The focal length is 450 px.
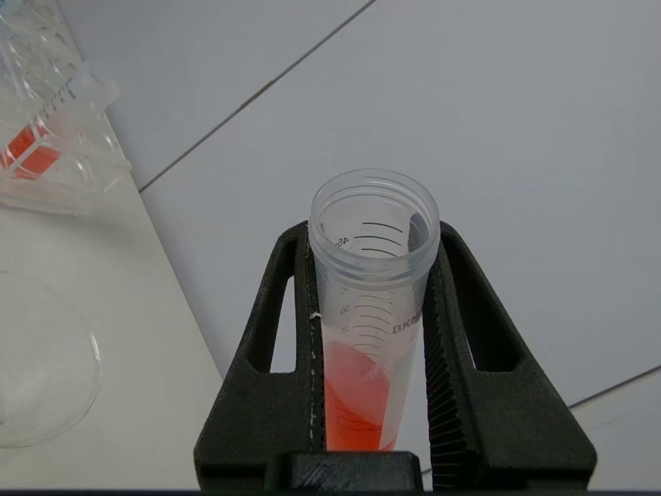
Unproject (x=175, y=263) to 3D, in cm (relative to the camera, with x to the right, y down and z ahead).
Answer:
(-17.0, 1.7, 49.3)

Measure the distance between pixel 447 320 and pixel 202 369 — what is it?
380mm

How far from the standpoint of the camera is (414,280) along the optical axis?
0.348ft

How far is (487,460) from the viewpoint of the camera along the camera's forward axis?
6.5 centimetres

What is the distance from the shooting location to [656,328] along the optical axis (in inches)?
13.04

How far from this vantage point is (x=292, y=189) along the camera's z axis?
0.449 meters

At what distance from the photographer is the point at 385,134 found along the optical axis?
41.7cm

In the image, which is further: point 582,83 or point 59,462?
point 582,83

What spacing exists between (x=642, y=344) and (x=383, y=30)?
0.345m

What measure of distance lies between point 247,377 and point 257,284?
1.252 feet

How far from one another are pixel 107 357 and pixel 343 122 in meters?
0.291

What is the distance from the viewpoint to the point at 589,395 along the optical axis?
0.344 meters

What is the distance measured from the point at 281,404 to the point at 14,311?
197mm

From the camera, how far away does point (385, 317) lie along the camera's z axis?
0.366 feet

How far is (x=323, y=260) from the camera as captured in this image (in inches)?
4.22

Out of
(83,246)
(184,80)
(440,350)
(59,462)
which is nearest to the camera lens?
(440,350)

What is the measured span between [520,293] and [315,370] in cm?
32.3

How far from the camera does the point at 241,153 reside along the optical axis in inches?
18.65

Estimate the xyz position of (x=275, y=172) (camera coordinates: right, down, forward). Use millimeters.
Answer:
(-56, -76, 457)

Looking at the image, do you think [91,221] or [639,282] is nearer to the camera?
[639,282]

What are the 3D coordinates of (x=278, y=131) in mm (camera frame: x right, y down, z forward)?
(-53, -118, 458)

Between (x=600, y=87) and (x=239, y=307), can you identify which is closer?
(x=600, y=87)

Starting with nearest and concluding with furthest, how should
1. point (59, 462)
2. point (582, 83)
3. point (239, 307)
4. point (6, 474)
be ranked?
point (6, 474), point (59, 462), point (582, 83), point (239, 307)
